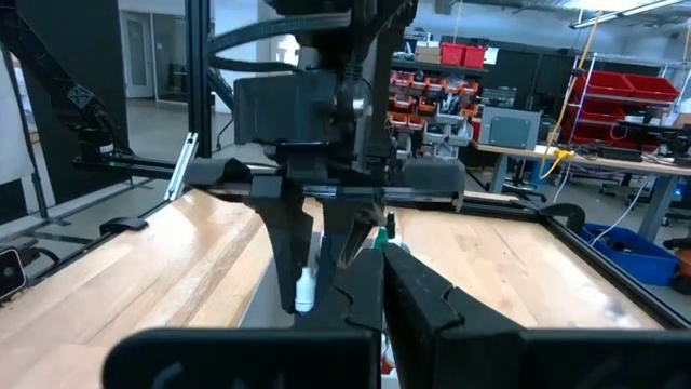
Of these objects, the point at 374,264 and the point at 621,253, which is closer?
the point at 374,264

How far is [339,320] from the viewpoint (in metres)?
0.061

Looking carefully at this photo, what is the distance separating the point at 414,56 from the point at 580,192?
110.30 inches

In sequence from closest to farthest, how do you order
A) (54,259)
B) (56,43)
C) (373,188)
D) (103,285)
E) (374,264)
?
(374,264) < (373,188) < (103,285) < (54,259) < (56,43)

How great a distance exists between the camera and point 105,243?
475 mm

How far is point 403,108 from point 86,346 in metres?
2.158

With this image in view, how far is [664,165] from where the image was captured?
2.198 metres

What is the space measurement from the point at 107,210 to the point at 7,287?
8.369 ft

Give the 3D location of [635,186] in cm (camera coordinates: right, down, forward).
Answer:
(303.2, -10.4, 365.2)

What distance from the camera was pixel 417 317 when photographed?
6.8 centimetres

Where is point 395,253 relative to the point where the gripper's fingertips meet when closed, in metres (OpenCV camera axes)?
(0.003, -0.003, -0.013)

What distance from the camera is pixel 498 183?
2529mm

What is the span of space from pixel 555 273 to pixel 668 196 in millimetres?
2710

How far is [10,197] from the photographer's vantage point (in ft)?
6.667

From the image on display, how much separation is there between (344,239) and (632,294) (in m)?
0.481

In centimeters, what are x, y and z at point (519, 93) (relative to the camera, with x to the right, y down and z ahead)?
(181.0, -108.0, 365.9)

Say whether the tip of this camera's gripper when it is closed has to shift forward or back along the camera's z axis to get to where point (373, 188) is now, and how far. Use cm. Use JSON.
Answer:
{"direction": "forward", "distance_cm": 10.2}

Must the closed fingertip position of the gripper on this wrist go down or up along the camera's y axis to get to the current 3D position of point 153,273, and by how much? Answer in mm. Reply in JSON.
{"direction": "down", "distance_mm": 75}

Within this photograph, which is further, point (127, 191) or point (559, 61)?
point (559, 61)

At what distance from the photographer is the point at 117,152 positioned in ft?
2.538

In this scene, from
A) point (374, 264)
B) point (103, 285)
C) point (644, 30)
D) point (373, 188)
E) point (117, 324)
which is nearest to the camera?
point (374, 264)

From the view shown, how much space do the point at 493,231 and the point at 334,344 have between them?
0.680 m

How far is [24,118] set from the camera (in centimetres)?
208.5

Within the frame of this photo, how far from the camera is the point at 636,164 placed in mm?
2131

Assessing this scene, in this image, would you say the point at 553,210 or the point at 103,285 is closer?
the point at 103,285

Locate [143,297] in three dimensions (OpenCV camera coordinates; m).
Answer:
(-0.221, 0.110, 0.375)

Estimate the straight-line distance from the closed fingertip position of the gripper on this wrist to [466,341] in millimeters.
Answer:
61
